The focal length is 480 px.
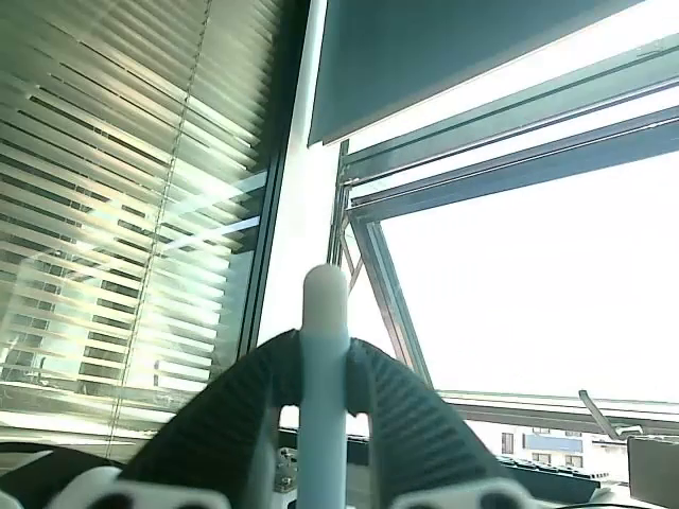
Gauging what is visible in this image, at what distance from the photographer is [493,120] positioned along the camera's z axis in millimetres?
729

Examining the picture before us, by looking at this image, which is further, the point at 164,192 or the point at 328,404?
the point at 164,192

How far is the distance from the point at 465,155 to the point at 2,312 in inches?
25.70

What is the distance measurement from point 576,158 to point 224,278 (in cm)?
54.1

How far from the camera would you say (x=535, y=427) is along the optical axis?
81.0 centimetres

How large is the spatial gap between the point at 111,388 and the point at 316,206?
415mm

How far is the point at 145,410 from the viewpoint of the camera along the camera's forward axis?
0.629 meters

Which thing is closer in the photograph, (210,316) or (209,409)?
(209,409)

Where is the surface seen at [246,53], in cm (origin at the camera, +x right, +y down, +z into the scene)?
(-17.3, -33.2, 78.9)

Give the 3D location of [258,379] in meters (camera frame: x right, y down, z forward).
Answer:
(-0.020, 0.027, 0.103)

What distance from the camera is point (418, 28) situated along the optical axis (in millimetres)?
646

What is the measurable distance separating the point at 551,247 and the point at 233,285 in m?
0.492

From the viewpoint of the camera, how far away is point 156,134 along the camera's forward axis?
0.666 meters

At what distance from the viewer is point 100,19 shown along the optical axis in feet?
2.033

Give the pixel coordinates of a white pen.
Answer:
[324,302]

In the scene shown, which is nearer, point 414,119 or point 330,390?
point 330,390

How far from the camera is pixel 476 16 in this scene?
0.586 metres

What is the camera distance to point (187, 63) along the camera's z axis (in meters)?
0.708
